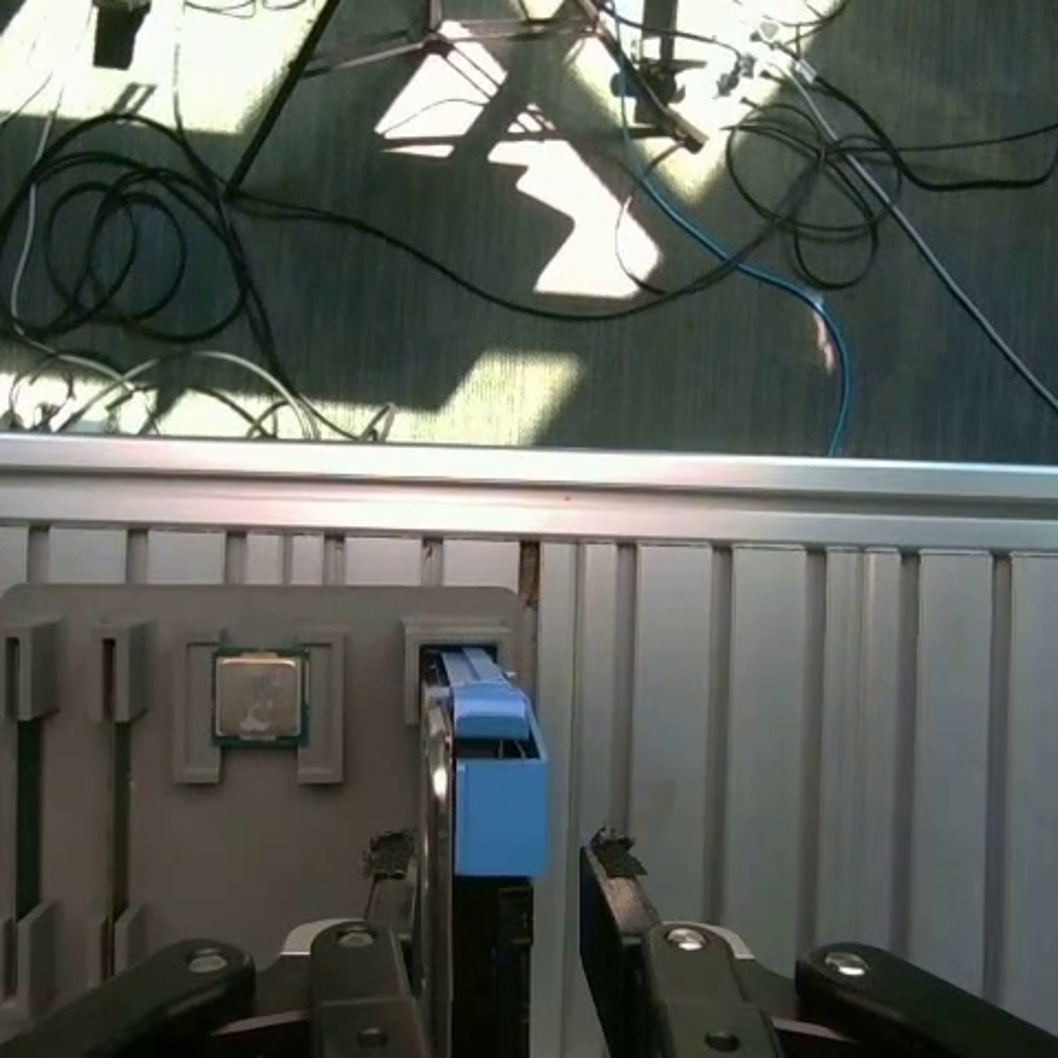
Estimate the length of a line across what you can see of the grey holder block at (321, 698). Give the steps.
Physical span: about 5.9 cm
Endpoints: (320, 783), (323, 627)
Span in pixels = sqrt((323 - 320)^2 + (783 - 627)^2) = 156 px
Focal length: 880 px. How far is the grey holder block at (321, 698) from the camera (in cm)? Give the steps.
Depth = focal length * physical span / span in pixels = 880 * 5.9 / 156 = 33.3 cm
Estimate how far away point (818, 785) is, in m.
0.36
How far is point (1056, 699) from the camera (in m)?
0.36
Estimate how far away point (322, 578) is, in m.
0.35
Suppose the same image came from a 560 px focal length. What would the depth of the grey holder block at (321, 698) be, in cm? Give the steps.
Depth = focal length * physical span / span in pixels = 560 * 5.9 / 156 = 21.2 cm
